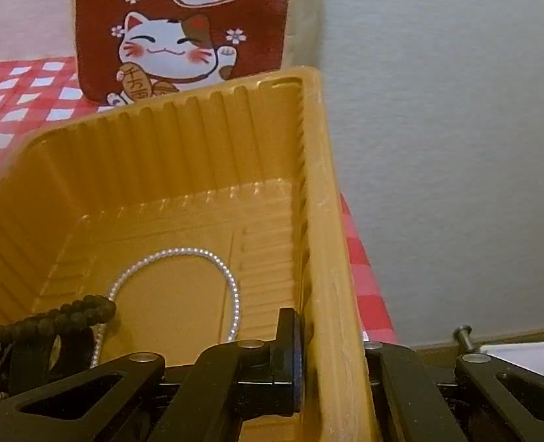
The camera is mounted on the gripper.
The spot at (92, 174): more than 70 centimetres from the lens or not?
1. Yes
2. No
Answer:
2
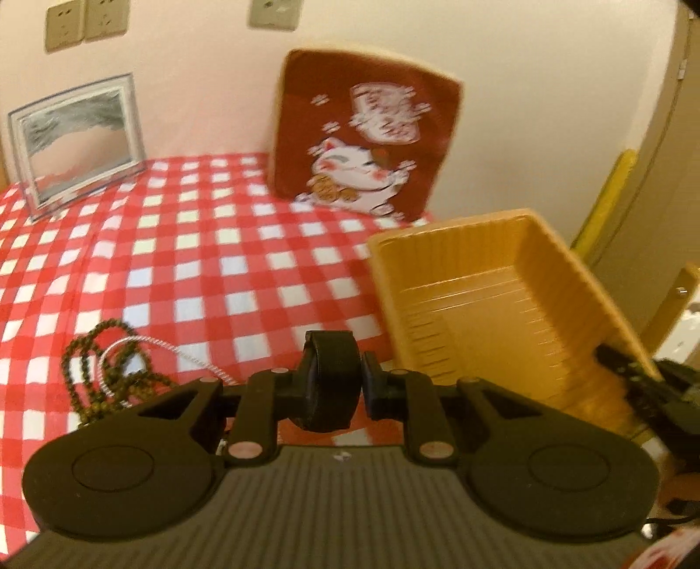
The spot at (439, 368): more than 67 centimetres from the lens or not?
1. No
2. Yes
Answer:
1
